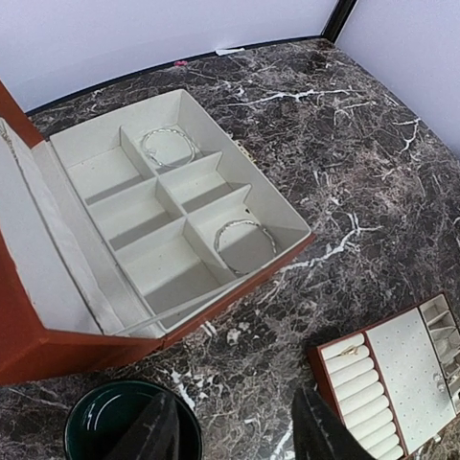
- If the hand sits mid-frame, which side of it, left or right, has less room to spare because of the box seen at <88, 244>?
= left
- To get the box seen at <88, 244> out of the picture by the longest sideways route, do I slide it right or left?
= right
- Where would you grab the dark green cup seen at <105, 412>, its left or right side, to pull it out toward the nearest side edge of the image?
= left
